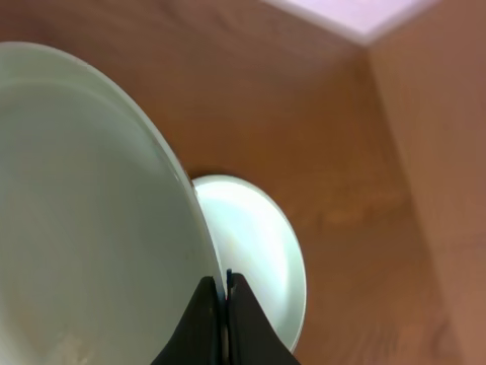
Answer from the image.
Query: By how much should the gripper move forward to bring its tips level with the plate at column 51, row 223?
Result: Approximately 3.6 cm
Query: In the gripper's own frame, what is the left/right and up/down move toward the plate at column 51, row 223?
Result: Left 6.3 cm / up 0.4 cm
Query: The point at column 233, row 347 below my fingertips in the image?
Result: Yes
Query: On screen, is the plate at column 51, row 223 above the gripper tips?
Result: Yes
